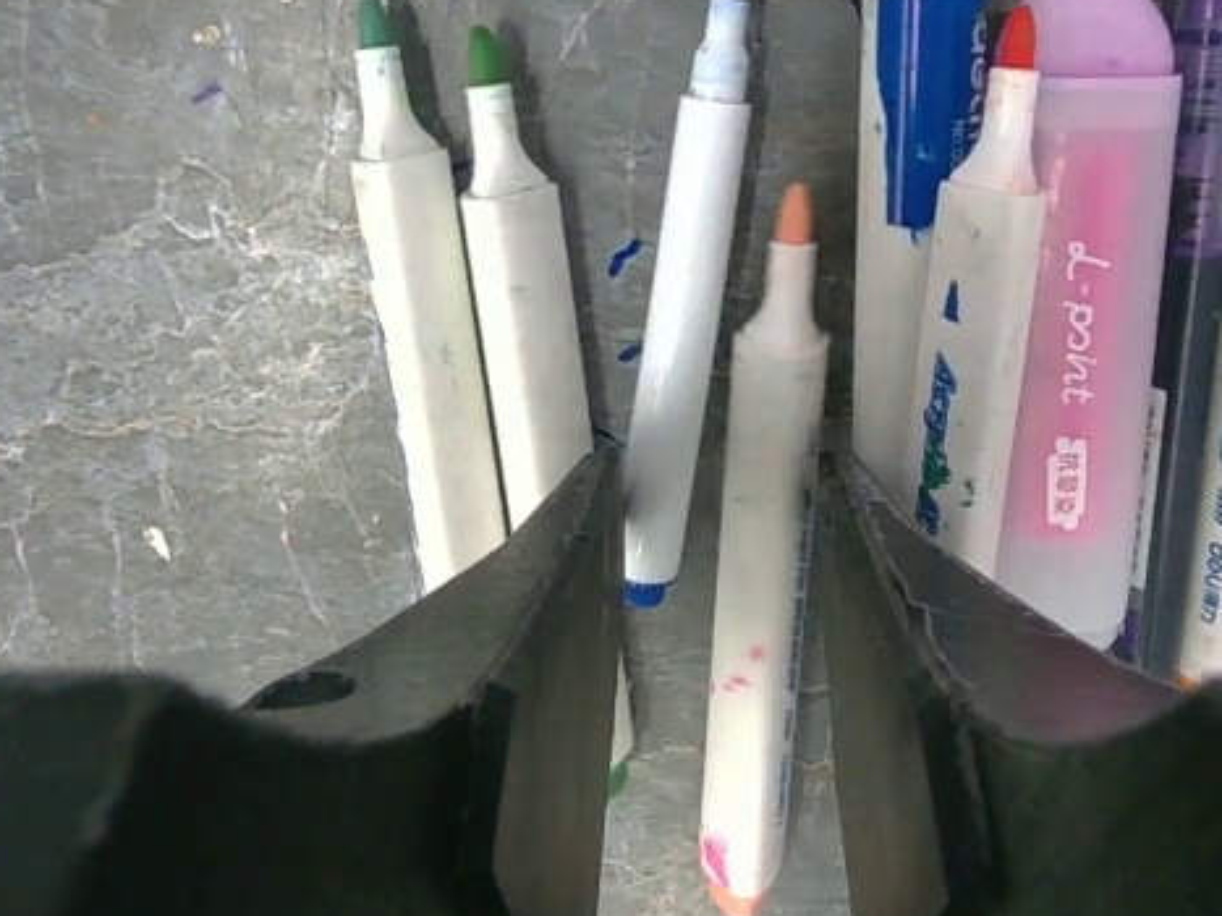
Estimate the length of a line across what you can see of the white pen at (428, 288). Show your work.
Physical size ≈ 1.2 cm
Edge pixels: (373, 297), (468, 282)
Size in the image = √((468 - 373)² + (297 - 282)²) = 96 px
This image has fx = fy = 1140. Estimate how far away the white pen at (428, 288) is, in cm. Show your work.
Depth = focal length × physical size / size in the image = 1140 × 1.2 / 96 = 14.2 cm
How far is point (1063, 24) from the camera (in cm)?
13.0
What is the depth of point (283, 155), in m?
0.15
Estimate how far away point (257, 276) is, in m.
0.15
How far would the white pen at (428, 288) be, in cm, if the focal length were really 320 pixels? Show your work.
Depth = focal length × physical size / size in the image = 320 × 1.2 / 96 = 4.0 cm
